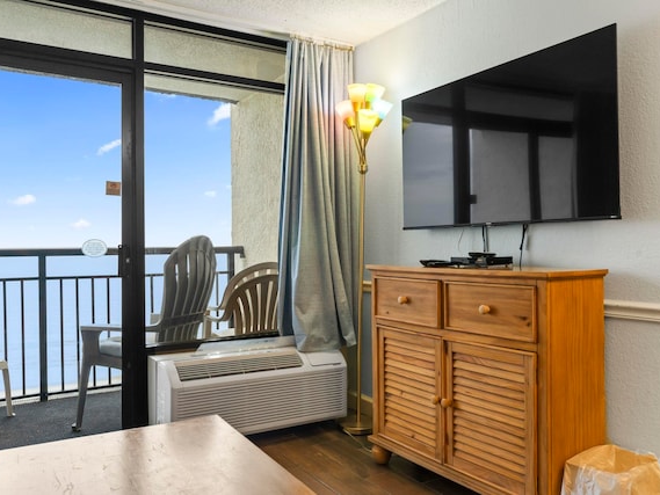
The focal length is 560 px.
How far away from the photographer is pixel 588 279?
203cm

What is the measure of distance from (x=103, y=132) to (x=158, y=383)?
1.35 m

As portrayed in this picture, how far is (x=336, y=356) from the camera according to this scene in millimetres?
3308

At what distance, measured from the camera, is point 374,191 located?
346 centimetres

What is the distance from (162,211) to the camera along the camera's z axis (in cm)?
312

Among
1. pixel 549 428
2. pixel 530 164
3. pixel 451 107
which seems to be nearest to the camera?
pixel 549 428

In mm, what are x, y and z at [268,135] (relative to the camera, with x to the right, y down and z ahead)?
(-378, -693, 3449)

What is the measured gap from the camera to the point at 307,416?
124 inches

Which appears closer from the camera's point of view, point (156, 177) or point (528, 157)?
point (528, 157)

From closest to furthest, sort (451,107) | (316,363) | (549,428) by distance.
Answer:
(549,428), (451,107), (316,363)

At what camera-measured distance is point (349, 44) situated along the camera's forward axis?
11.7 ft

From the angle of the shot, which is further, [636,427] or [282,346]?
[282,346]

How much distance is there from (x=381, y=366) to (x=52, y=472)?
1534mm

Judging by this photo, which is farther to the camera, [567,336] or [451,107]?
[451,107]

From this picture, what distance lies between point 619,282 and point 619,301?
0.08 m

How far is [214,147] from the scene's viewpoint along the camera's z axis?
3254mm

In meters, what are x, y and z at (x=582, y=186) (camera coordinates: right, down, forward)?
(0.95, -0.23, 2.07)

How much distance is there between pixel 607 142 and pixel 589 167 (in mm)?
107

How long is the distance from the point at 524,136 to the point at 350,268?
1.49 metres

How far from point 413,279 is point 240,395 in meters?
1.16

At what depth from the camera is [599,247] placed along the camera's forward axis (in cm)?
217

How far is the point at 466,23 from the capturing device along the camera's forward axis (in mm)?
2779

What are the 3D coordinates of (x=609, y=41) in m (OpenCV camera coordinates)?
(1.00, -0.74, 1.98)
